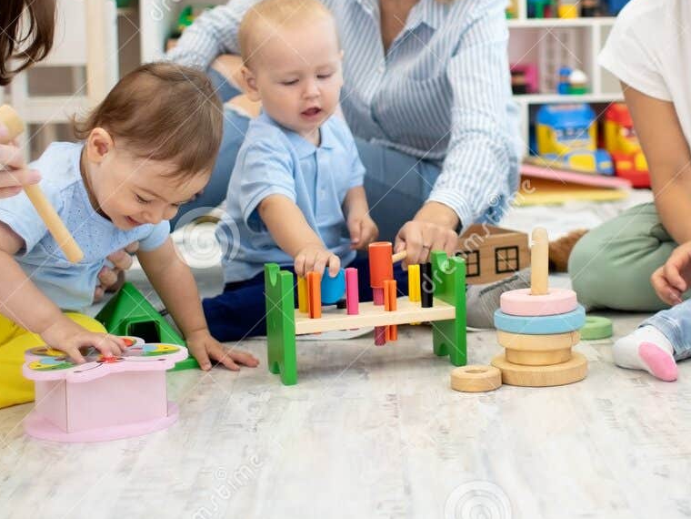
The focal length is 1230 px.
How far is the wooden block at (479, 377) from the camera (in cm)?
143.3
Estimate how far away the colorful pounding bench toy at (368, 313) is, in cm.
150.9
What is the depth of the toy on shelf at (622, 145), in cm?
350.2
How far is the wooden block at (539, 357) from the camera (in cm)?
145.8
